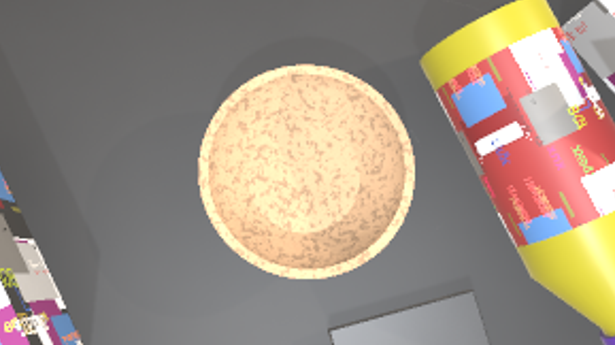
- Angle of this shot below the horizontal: 81 degrees
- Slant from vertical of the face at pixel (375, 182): 43 degrees
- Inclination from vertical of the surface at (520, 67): 80 degrees
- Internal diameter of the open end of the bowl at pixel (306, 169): 82 mm
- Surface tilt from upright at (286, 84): 31 degrees
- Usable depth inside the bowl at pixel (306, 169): 22 mm
